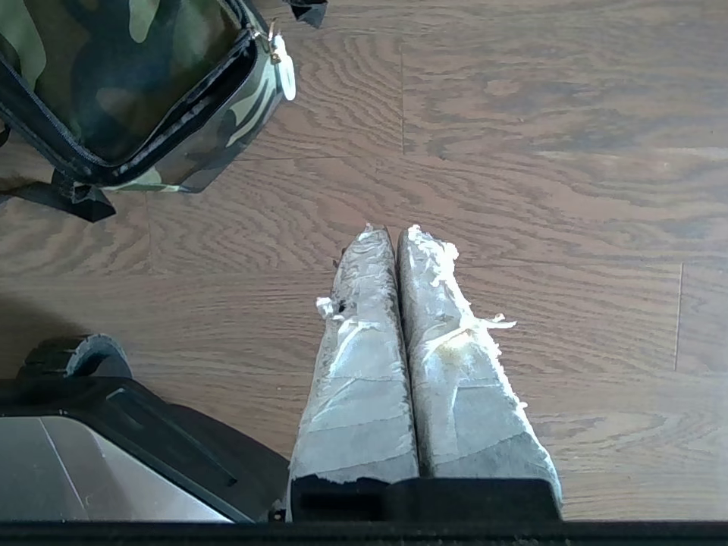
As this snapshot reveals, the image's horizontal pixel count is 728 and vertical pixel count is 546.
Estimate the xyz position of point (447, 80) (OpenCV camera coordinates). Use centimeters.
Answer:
(9.1, -21.2, 54.4)

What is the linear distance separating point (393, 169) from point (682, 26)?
0.341 m

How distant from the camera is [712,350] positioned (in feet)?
1.882

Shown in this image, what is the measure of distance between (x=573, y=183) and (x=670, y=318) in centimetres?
19.4

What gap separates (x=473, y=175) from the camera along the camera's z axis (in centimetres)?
55.6

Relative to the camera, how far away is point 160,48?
381 mm

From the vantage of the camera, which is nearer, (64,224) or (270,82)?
(270,82)

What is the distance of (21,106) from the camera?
40.2 cm

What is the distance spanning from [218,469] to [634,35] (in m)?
0.602

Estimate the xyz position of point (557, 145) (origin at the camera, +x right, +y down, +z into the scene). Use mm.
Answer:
(214, -141, 548)

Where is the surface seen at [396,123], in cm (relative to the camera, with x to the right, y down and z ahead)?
(3.5, -16.7, 55.2)

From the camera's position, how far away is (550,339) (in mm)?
577

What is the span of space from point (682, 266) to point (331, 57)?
461 millimetres

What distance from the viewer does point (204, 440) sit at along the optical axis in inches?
16.32

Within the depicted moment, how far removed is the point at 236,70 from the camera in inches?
15.41

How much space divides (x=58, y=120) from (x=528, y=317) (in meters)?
0.513

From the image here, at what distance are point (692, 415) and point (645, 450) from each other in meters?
0.069

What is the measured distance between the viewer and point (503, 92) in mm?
544

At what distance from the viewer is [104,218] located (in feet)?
1.838

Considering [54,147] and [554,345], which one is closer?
[54,147]
